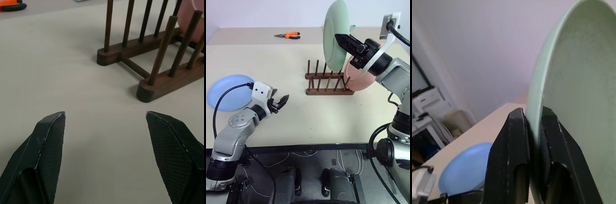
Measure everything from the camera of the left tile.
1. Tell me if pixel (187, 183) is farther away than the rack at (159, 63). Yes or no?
no
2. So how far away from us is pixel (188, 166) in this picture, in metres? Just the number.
0.064
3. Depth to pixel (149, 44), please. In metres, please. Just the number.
0.296
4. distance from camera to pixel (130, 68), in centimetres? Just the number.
26.0
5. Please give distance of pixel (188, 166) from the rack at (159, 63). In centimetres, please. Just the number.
14.0
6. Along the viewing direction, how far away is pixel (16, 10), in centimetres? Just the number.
41.8
